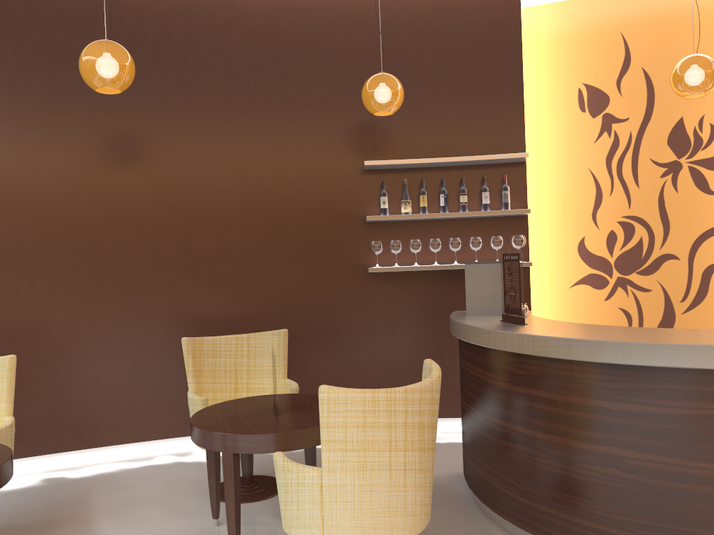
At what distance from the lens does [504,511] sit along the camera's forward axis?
3.26 meters

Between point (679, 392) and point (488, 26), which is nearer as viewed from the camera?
point (679, 392)

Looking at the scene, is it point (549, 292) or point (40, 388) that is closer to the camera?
point (40, 388)

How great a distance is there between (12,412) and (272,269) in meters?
2.22

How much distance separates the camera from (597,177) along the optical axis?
18.6 feet

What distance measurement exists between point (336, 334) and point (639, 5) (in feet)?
13.0

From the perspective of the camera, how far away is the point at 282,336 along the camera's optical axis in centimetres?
433

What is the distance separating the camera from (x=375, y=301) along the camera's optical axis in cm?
526

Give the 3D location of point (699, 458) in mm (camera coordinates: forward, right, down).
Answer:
(2543, 1409, 787)

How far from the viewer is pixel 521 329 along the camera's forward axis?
3.15m

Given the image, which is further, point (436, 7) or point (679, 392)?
point (436, 7)

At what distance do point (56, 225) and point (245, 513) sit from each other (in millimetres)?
2612

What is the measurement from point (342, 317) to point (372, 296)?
12.2 inches

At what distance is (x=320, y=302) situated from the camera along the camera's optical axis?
5.23 m

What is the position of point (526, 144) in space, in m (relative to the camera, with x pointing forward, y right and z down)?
(5.88, 1.61, -1.17)

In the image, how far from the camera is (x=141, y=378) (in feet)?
16.1

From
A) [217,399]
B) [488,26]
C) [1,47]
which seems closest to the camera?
[217,399]

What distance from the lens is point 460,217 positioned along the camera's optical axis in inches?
202

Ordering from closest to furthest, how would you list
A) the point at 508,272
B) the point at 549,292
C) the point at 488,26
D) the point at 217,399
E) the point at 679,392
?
the point at 679,392
the point at 508,272
the point at 217,399
the point at 488,26
the point at 549,292

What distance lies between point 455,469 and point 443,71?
10.5 feet

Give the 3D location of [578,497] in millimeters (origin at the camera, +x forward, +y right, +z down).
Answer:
(2858, 1023, 1065)

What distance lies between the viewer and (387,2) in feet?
17.1

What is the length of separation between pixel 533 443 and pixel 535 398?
0.74ft
